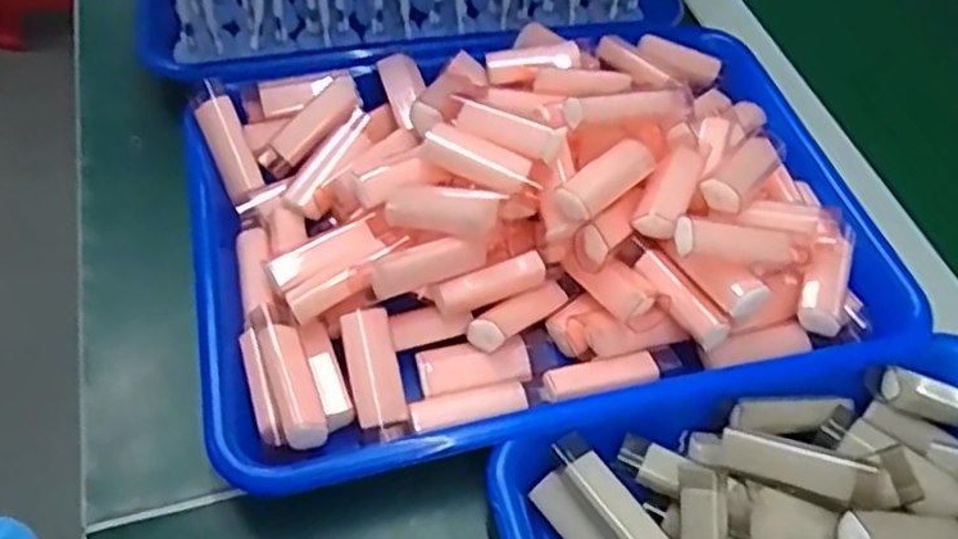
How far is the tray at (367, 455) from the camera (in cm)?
41.5
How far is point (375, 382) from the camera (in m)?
0.346
